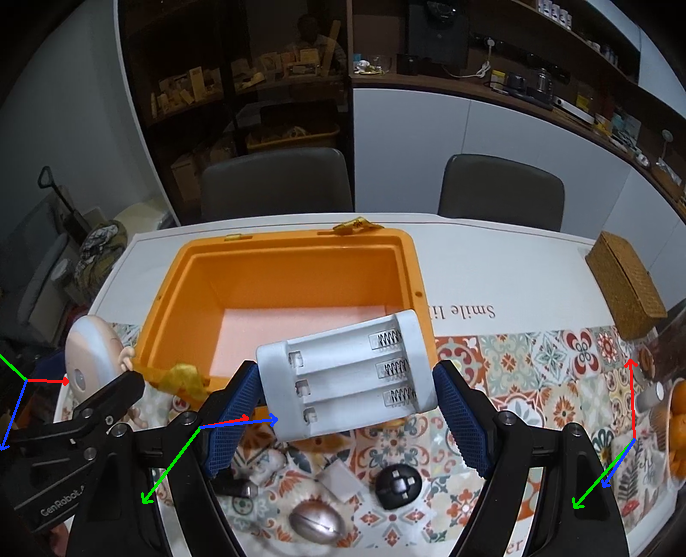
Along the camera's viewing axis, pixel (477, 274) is 448mm out.
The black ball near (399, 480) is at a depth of 236mm.
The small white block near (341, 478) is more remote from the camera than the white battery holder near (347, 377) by 128mm.
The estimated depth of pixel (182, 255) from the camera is 291mm.
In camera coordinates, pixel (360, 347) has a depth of 118mm.
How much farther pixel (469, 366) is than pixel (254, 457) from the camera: 68mm.
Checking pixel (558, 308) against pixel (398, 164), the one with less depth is pixel (558, 308).
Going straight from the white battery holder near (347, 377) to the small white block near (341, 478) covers 210mm.
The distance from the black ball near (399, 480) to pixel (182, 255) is 375mm.
